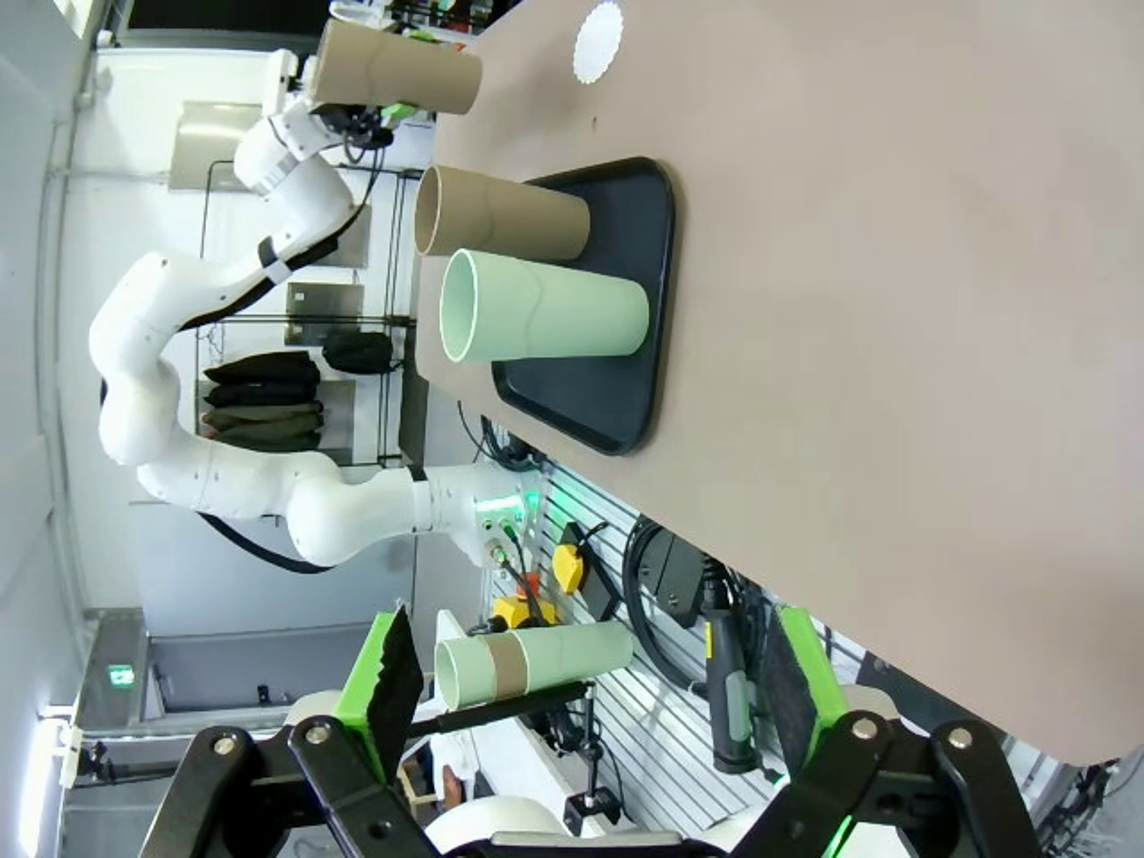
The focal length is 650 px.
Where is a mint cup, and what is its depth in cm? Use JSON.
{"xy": [510, 308], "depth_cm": 46.0}
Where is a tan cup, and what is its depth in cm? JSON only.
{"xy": [467, 210], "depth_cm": 54.1}
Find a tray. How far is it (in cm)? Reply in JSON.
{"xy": [597, 401], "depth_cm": 61.1}
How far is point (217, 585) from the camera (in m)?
4.199
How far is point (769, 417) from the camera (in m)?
0.422
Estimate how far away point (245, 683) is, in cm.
446.4
